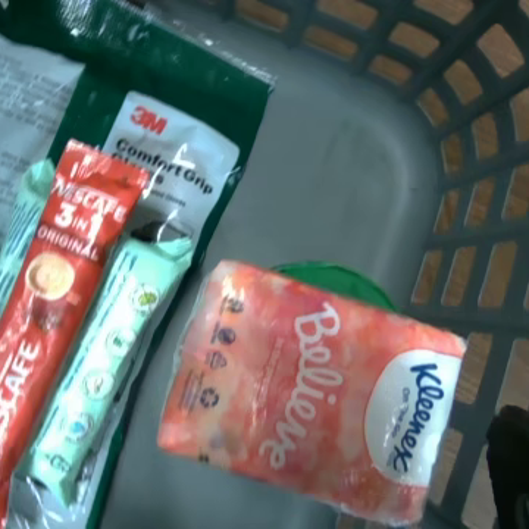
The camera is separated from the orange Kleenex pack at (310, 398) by 12.2 cm.
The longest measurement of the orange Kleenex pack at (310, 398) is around 7.3 cm.
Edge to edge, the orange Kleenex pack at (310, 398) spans 5.0 cm.
